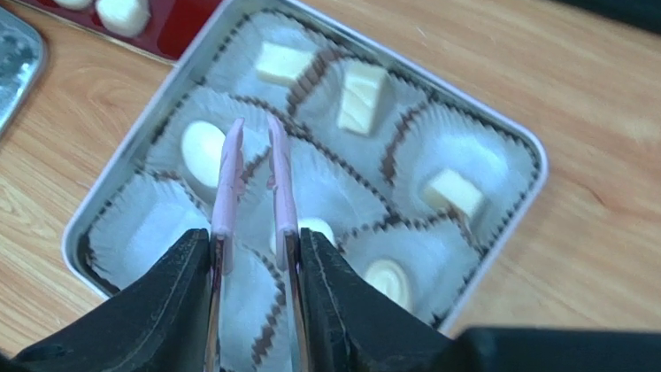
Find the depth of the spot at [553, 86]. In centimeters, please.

approximately 33.8 cm

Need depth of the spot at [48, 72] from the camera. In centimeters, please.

approximately 35.9 cm

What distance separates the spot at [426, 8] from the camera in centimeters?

approximately 35.0 cm

